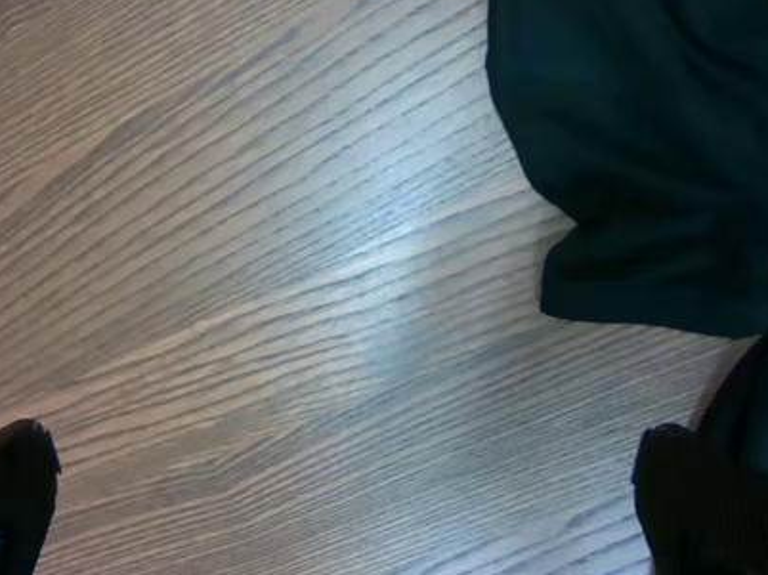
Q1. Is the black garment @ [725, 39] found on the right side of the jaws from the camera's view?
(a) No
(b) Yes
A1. b

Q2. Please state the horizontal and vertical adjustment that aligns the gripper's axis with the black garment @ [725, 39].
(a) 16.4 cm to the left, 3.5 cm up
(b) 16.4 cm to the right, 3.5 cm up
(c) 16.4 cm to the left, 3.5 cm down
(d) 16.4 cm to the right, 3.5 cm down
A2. b

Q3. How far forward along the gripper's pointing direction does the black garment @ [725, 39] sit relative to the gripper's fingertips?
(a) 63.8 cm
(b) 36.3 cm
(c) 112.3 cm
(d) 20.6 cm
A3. d

